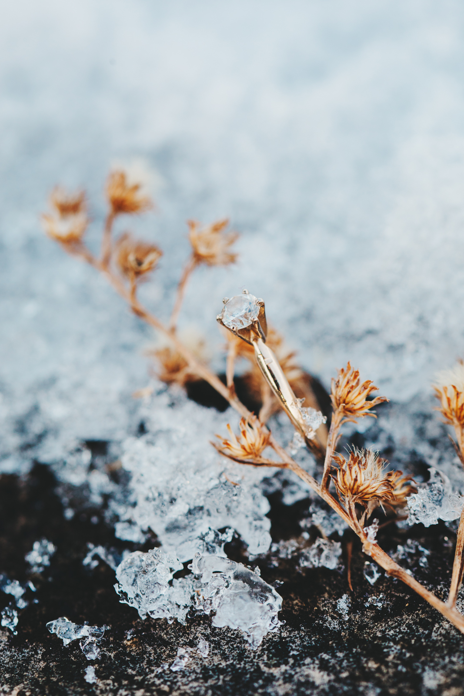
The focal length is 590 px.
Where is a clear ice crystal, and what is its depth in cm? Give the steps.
Location: (199, 591)
Edge pixels: (116, 573), (279, 610)
Apparent size = √((279 - 116)² + (610 - 573)²) = 167 px
True size ≈ 2.4 cm
Distance = focal length × true size / apparent size = 590 × 2.4 / 167 = 8.5 cm
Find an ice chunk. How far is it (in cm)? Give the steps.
Location: (188, 484)
Edge pixels: (143, 436), (253, 554)
Apparent size = √((253 - 143)² + (554 - 436)²) = 161 px
True size ≈ 2.6 cm
Distance = focal length × true size / apparent size = 590 × 2.6 / 161 = 9.5 cm
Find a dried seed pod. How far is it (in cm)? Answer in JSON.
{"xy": [364, 478], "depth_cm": 7.4}
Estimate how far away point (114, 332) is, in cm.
13.3
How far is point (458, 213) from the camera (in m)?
0.113
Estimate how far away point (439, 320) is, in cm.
10.9
